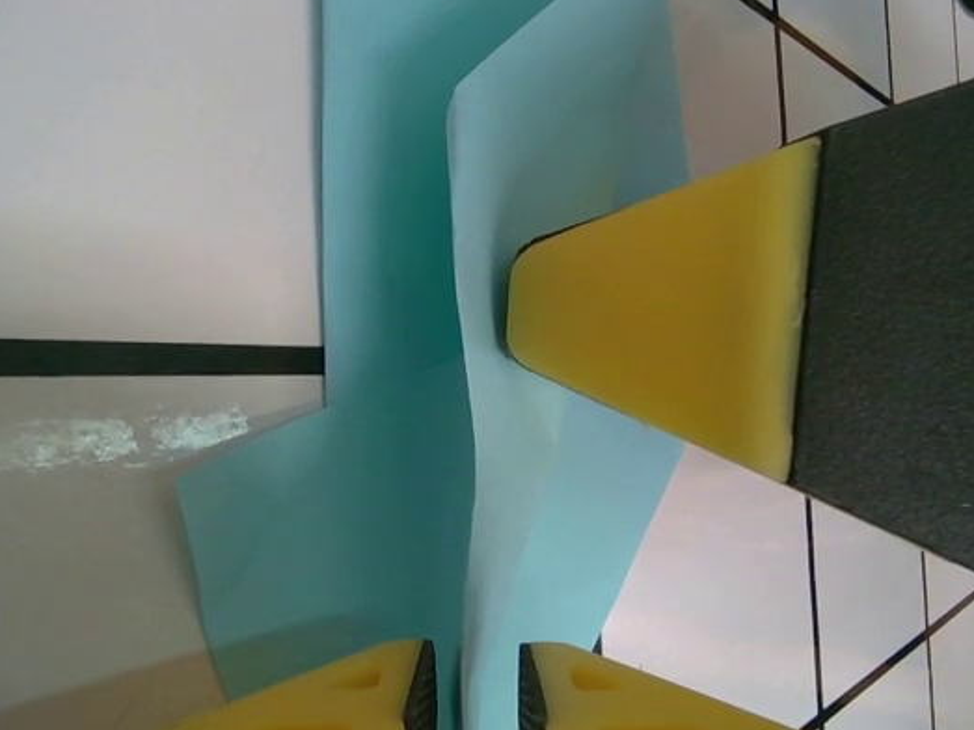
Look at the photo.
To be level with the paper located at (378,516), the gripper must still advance 2 cm.
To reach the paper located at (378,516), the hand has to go left.
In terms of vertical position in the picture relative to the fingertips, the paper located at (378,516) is further up.
